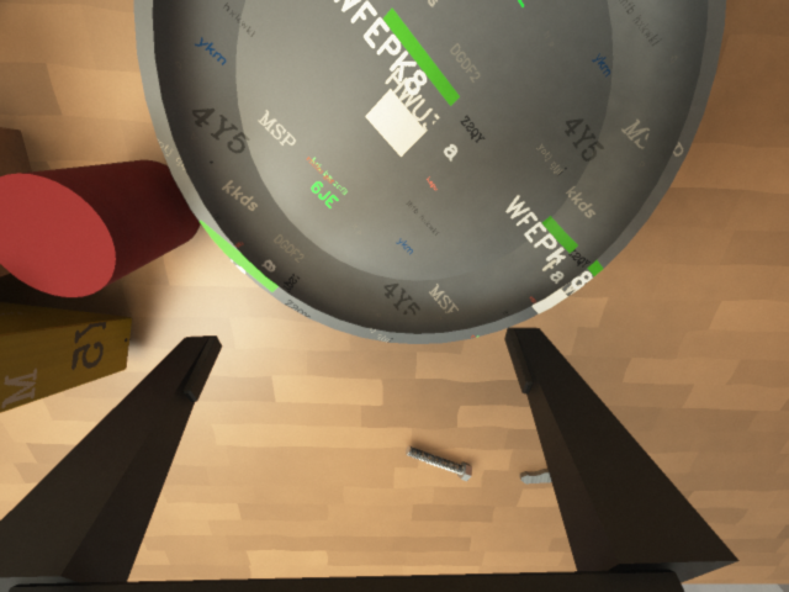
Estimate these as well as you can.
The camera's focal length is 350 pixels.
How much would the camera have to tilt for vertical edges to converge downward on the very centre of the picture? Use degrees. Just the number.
25
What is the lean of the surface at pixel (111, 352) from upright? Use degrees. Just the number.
0
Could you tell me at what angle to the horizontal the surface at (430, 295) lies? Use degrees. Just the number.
29
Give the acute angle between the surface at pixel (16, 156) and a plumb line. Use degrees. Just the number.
0
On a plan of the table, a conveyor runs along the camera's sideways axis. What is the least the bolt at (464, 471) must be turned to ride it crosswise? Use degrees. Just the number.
60
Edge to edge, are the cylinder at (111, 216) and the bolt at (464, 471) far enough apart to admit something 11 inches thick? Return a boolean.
false
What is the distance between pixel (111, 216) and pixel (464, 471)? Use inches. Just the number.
7
